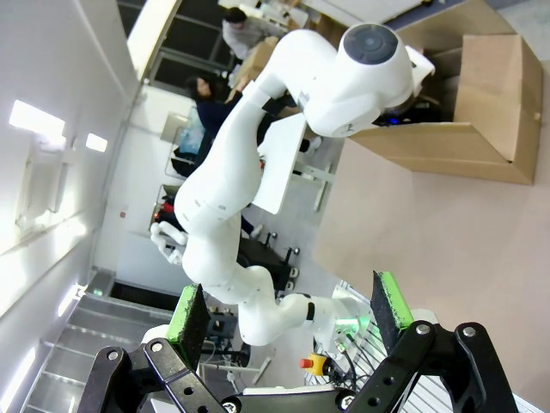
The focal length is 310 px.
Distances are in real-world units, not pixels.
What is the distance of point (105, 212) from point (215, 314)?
9.711ft

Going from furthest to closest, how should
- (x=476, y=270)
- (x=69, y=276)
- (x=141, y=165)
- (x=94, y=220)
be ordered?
(x=141, y=165), (x=94, y=220), (x=69, y=276), (x=476, y=270)

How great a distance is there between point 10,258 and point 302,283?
2514 mm

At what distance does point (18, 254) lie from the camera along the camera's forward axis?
1.944 m

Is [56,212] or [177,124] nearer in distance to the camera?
[56,212]

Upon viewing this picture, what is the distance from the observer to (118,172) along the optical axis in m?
5.317

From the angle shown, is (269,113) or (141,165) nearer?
(269,113)

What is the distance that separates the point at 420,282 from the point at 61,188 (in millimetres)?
3233

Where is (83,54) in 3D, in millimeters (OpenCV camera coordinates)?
(-1797, -1479, 2281)

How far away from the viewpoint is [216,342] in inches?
154.14

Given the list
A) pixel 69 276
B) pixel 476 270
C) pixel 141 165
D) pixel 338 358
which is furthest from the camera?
pixel 141 165

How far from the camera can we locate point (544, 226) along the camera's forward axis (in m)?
0.377

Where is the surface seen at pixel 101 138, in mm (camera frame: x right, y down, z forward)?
(-2480, -1052, 3917)

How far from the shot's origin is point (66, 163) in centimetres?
264.3

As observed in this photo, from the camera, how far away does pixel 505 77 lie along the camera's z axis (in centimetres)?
38.9

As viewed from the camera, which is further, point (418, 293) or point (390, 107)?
point (418, 293)

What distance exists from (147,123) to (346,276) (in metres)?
5.595

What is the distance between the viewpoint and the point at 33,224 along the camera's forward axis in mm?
2193

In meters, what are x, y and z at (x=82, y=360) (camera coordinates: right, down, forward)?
(-2.361, 1.812, 3.025)

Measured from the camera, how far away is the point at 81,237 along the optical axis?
154.49 inches

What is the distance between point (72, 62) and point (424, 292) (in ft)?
9.853

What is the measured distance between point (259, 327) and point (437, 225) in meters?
0.504

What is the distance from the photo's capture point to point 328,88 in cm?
37.6
